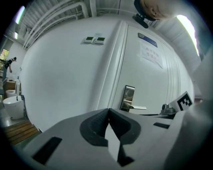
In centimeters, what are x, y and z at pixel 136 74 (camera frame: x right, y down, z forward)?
(21.3, -7.3, 34.0)

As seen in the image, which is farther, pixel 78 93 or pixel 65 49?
pixel 65 49

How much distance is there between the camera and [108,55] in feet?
1.07

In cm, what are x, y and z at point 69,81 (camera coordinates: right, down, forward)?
(-28.1, -2.1, 32.2)

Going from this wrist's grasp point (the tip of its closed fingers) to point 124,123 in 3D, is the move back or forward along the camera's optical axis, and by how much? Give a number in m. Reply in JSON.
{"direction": "back", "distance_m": 0.052}

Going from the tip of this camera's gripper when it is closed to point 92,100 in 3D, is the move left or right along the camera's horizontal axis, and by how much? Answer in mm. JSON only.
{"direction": "left", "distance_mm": 106}

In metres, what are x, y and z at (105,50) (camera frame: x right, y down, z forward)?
(-0.015, -0.265, 0.350)

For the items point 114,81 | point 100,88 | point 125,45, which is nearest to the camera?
point 100,88

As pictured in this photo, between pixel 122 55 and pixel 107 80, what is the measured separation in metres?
0.24

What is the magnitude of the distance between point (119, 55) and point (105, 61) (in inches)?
4.47

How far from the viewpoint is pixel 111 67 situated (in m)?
0.32

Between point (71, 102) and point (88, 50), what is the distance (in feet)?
1.39

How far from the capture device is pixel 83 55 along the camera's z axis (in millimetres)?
346

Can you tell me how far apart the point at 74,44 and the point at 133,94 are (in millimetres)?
677

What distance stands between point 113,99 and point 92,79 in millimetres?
195

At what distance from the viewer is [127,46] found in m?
0.37

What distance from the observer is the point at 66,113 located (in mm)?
294

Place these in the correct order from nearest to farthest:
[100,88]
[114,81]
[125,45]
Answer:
[100,88]
[114,81]
[125,45]

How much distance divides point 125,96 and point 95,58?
344 mm

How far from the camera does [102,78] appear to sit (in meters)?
0.30

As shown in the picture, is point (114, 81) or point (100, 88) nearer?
point (100, 88)

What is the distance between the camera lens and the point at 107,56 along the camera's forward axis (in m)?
0.34

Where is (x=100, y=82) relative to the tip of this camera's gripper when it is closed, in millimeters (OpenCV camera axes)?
(-54, -65, 209)

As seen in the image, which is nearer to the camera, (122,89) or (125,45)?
(122,89)

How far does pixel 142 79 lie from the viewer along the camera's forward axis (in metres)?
0.34

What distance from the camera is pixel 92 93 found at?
1.031 feet

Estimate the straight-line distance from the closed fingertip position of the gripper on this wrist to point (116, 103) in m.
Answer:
0.23
